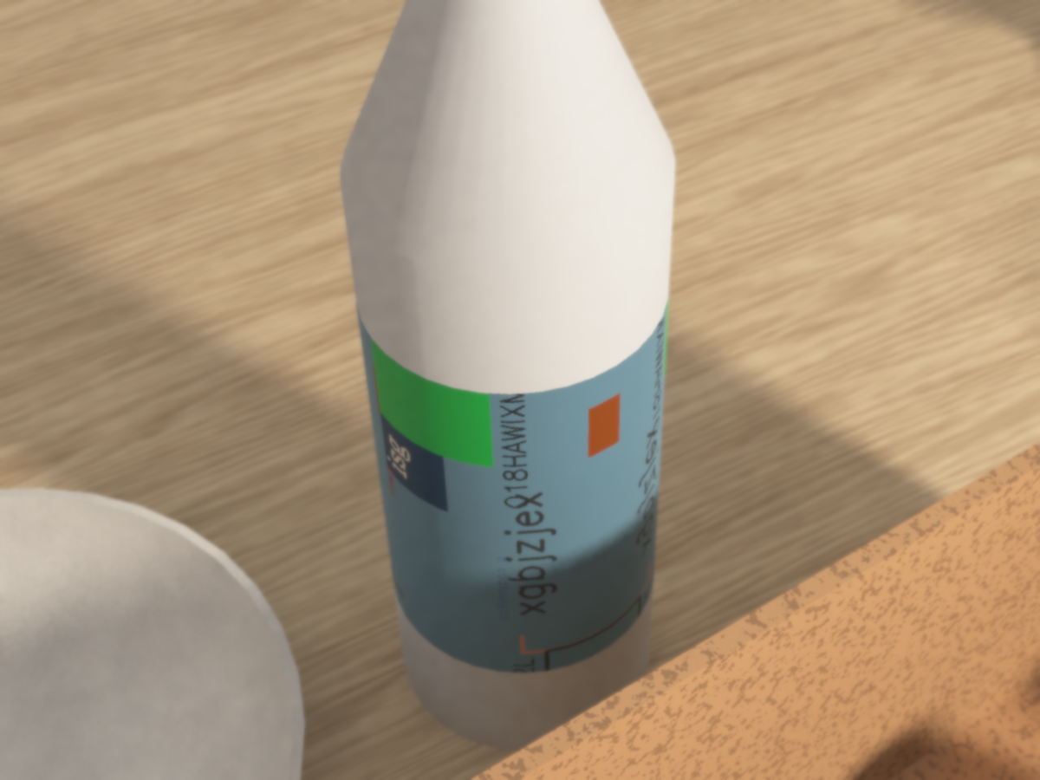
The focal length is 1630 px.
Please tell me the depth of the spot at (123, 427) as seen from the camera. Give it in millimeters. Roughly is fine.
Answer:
572 mm.
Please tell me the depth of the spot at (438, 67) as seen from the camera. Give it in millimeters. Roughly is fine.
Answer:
331 mm.
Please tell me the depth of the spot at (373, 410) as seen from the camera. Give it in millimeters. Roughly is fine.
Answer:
408 mm.
